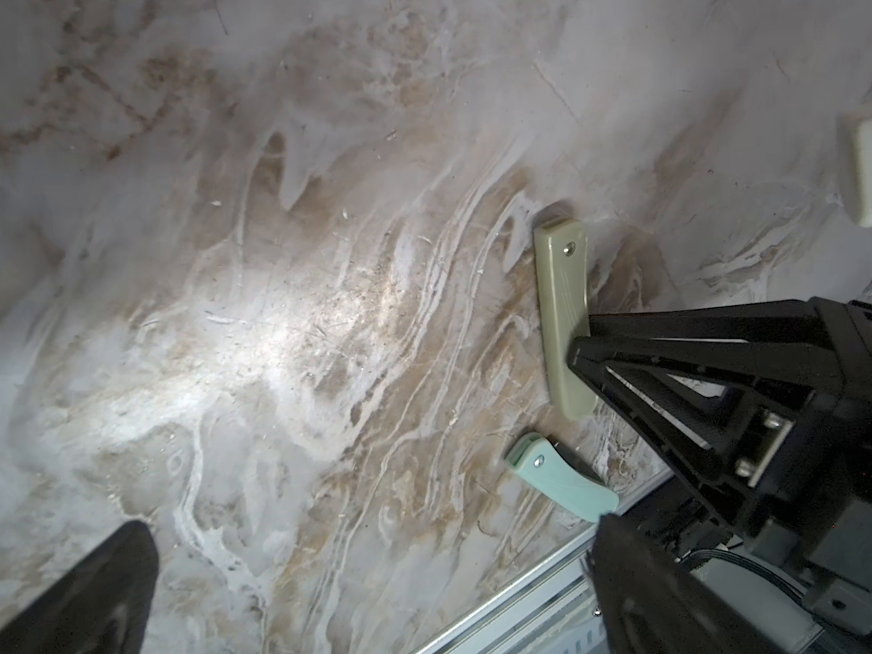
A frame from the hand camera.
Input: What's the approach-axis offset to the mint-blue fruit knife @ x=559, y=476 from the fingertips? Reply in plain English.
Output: In the pointing direction, the distance still to close between the jaws and the mint-blue fruit knife @ x=559, y=476 is 99 millimetres.
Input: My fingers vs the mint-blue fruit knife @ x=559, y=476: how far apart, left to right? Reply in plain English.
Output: Taken left-right from the claw, the mint-blue fruit knife @ x=559, y=476 is located 95 millimetres right.
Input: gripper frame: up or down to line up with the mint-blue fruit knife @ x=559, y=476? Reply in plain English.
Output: For pointing at the mint-blue fruit knife @ x=559, y=476, the required vertical shift in the tool frame is down.
